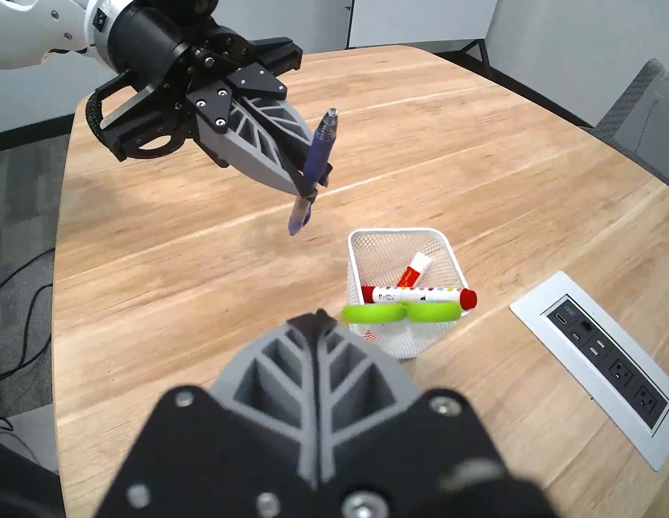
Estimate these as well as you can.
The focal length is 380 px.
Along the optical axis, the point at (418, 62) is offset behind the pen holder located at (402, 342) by twenty-four inches.
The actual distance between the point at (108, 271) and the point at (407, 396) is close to seventeen inches.
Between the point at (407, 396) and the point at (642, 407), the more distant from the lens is the point at (642, 407).
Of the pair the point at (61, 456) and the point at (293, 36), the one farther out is the point at (293, 36).
